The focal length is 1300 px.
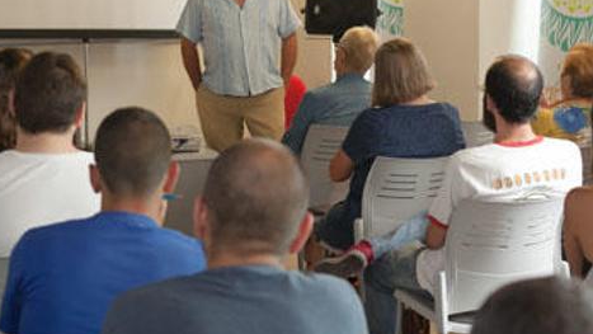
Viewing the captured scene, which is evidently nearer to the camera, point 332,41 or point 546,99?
point 546,99

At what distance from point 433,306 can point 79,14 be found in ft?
18.7

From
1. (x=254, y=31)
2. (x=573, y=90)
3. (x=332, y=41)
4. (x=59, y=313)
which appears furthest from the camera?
(x=332, y=41)

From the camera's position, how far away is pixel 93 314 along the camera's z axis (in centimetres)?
268

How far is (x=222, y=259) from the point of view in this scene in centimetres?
228

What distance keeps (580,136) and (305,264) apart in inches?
58.5

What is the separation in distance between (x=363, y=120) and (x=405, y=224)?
19.7 inches

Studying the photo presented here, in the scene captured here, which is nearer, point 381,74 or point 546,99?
point 381,74

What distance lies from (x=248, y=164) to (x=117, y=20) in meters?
7.53

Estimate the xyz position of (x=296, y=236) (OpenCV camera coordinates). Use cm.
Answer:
(0, 13, 235)

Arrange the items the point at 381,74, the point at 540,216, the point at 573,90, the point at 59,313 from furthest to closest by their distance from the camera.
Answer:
the point at 573,90, the point at 381,74, the point at 540,216, the point at 59,313

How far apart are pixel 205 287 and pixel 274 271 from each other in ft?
0.45

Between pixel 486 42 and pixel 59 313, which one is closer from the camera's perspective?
pixel 59 313

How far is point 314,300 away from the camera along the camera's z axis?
2151 millimetres

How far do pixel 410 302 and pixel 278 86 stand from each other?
10.9 feet

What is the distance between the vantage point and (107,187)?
2835 millimetres

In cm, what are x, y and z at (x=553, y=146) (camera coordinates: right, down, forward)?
(86, -7, 440)

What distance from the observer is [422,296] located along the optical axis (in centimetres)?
459

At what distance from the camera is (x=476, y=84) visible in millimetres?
8565

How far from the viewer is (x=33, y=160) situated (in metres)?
3.43

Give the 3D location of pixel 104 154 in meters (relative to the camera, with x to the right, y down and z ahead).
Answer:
(-0.42, -0.03, 2.83)

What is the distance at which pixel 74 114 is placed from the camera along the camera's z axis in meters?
3.53

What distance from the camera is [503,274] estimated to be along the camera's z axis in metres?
4.20
